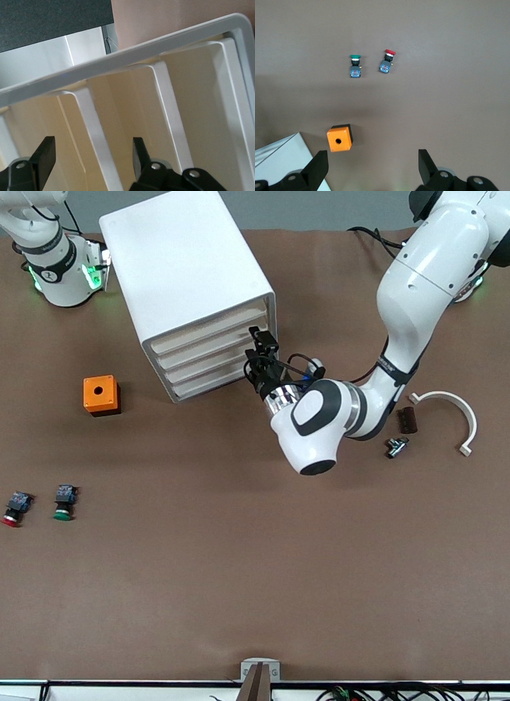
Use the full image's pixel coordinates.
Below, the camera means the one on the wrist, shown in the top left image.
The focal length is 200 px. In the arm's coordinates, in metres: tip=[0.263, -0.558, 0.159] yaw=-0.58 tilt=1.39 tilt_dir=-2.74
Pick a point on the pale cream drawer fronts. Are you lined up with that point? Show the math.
Pale cream drawer fronts: at (146, 121)
Where the gripper would land, going straight down: (103, 149)
Gap right in the picture: about -0.024 m (measured in the arm's xy plane; from this camera angle, the point appears right of the landing spot)
Gap up in the picture: about -0.055 m (measured in the arm's xy plane; from this camera angle, the point appears above the landing spot)
Picture right, in the arm's axes = (cos(yaw), sin(yaw)) = (cos(-0.58), sin(-0.58)) = (0.836, -0.548)
Picture up, in the arm's axes = (-sin(yaw), cos(yaw)) = (0.548, 0.836)
Move = gap right * picture right + gap up * picture up = -0.024 * (0.836, -0.548) + (-0.055) * (0.548, 0.836) = (-0.050, -0.033) m
New position = tip + move = (0.263, -0.558) + (-0.050, -0.033) = (0.213, -0.591) m
Distance to move = sqrt((-0.050)^2 + (-0.033)^2) = 0.060 m
Lined up (within 0.02 m)? 0.060 >= 0.02, so no
